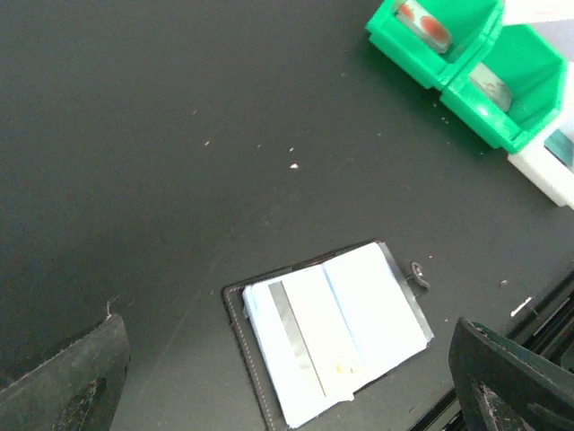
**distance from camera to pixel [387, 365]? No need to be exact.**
about 27 cm

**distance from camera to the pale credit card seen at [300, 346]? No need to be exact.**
about 24 cm

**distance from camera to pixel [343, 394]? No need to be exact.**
about 25 cm

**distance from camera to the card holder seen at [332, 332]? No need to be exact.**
about 26 cm

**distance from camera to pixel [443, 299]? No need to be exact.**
about 33 cm

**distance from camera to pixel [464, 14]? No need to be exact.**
about 50 cm

